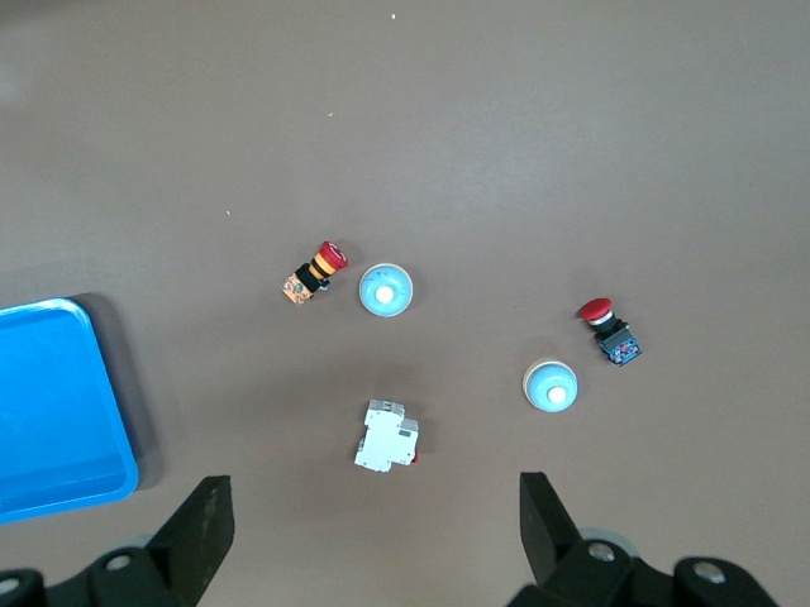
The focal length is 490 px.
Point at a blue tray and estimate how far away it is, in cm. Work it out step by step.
Location: (66, 454)
Edge pixels: (30, 303), (71, 509)
Size in the image = √((71 - 30)² + (509 - 303)²) = 210 px
Real size ≈ 26.6 cm
Distance = focal length × real size / size in the image = 490 × 26.6 / 210 = 62.1 cm
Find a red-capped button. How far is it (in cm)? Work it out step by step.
Location: (598, 309)
Edge pixels: (581, 316), (611, 302)
Size in the image = √((611 - 581)² + (316 - 302)²) = 33 px
Real size ≈ 3.6 cm
Distance = focal length × real size / size in the image = 490 × 3.6 / 33 = 53.5 cm
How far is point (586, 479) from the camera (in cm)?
62.8
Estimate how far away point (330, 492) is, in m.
0.638
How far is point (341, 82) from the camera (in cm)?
55.5
